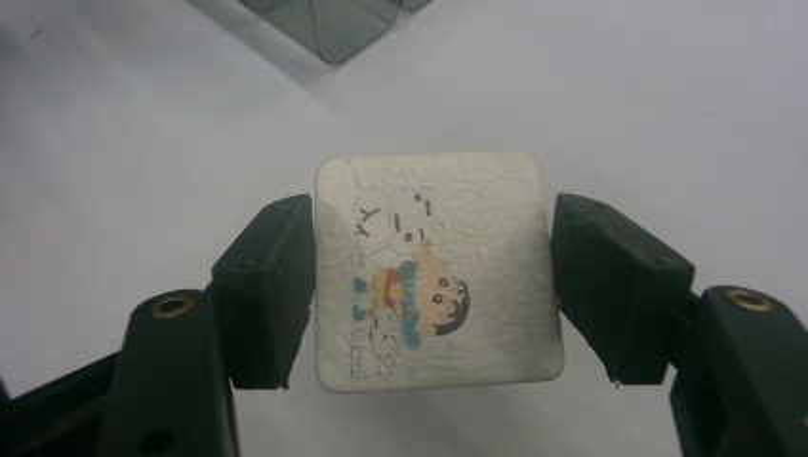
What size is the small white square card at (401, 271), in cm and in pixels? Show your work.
Real size ≈ 5.0 cm
Edges: (317, 276), (549, 265)
Size in the image = √((549 − 317)² + (276 − 265)²) = 232 px
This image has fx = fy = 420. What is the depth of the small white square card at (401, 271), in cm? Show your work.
Depth = focal length × real size / size in the image = 420 × 5.0 / 232 = 9.1 cm
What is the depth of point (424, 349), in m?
0.085
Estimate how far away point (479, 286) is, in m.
0.088
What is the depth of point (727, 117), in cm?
21.4
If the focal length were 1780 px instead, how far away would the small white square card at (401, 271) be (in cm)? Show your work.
Depth = focal length × real size / size in the image = 1780 × 5.0 / 232 = 38.4 cm
